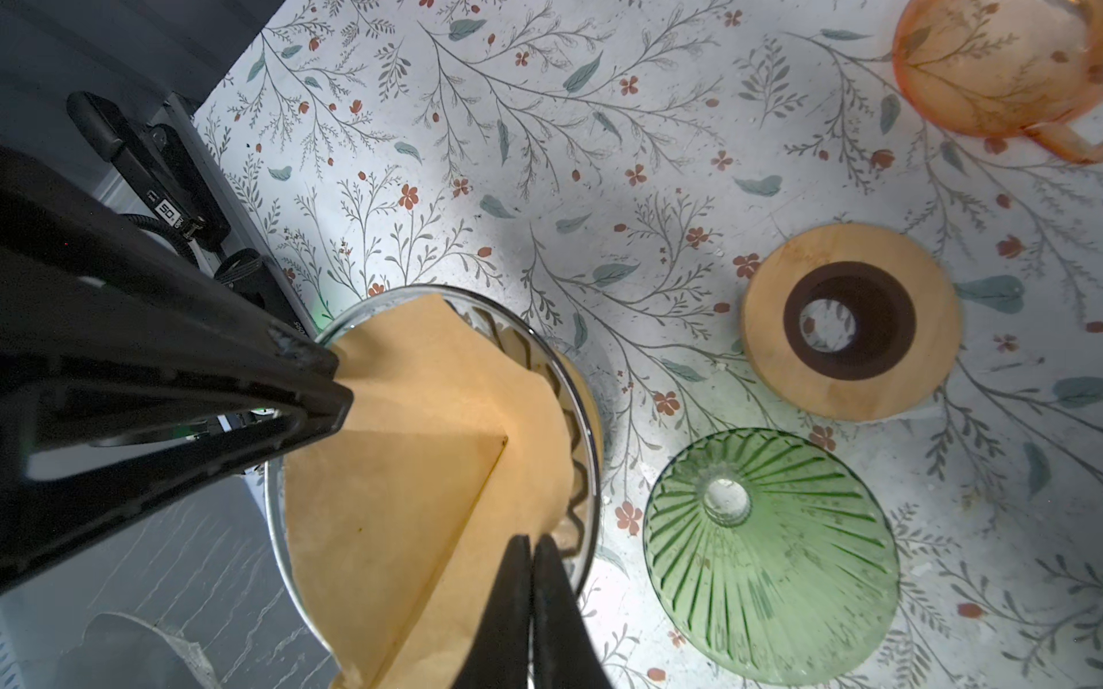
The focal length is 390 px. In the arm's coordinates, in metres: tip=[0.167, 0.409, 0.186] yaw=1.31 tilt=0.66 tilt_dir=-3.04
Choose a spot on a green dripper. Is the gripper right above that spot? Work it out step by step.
Green dripper: at (770, 573)
Spot straight below the gripper: (597, 453)
Error right in the image ≈ 0.099 m
Error up in the image ≈ -0.061 m
Image right, in the arm's axes = (cos(yaw), sin(yaw)) = (cos(1.31), sin(1.31)) = (0.258, 0.966)
Image up, in the arm's axes = (-sin(yaw), cos(yaw)) = (-0.966, 0.258)
Move = error right · image right + error up · image up = 0.099 · (0.258, 0.966) + (-0.061) · (-0.966, 0.258) = (0.084, 0.080) m
New position = tip + move = (0.167, 0.409) + (0.084, 0.080) = (0.251, 0.489) m
Distance to move = √(0.084² + 0.080²) = 0.116 m
Lined up (within 0.02 m)? 0.116 ≥ 0.02, so no
